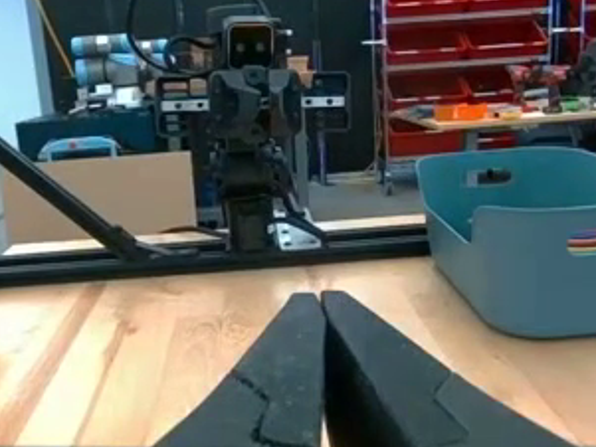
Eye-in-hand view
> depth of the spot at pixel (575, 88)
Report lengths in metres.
3.431 m
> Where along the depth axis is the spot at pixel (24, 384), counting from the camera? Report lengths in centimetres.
51.6 cm
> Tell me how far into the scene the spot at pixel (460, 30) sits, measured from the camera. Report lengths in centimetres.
391.8 cm
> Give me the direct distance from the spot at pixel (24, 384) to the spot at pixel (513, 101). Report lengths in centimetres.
325.0 cm
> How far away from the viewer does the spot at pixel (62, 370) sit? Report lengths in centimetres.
54.0 cm
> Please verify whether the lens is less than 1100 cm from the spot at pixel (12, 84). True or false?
true
